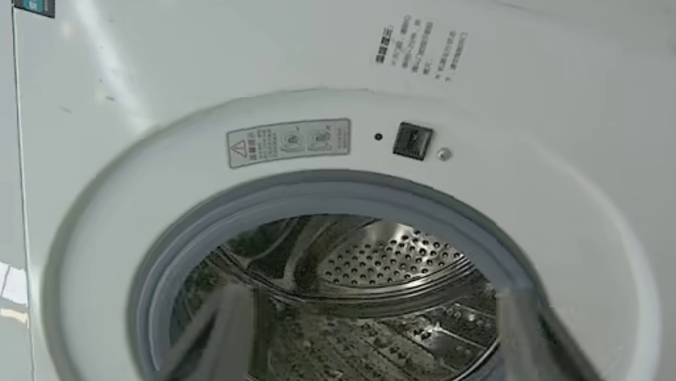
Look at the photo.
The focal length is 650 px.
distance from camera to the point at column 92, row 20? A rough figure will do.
39cm.
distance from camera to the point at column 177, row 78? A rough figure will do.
40cm.
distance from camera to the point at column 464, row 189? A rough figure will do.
44cm.
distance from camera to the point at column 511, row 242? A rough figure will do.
46cm.
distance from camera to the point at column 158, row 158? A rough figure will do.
44cm.
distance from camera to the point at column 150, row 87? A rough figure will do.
40cm.
